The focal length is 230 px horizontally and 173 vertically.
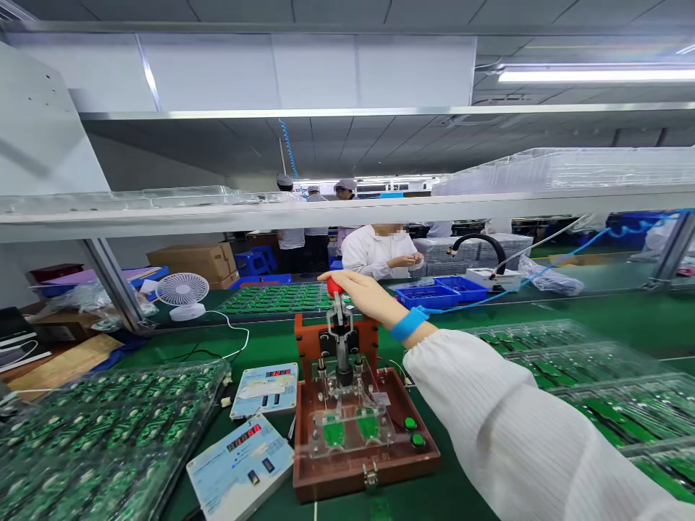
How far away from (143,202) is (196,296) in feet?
2.24

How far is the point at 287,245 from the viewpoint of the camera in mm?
3390

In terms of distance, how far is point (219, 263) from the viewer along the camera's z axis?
223.1cm

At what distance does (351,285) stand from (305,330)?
0.11 meters

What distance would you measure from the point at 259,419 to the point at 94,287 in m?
0.84

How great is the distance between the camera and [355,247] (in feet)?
3.84

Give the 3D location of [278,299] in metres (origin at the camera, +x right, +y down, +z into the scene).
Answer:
(-0.302, 0.224, 0.988)

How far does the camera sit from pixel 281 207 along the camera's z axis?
13.96 inches

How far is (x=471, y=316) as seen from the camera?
1.12 meters

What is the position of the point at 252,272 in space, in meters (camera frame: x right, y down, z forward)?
(-1.277, 0.211, 3.042)

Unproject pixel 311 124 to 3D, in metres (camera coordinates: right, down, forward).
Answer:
(-0.528, -2.676, 3.334)

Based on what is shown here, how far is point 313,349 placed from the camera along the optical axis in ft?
1.09

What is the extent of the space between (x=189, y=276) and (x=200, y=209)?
673 mm

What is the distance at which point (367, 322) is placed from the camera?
34.4 centimetres

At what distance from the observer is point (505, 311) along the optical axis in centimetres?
105.6

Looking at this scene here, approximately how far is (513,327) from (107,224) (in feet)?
3.01

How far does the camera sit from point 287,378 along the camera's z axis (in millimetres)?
487
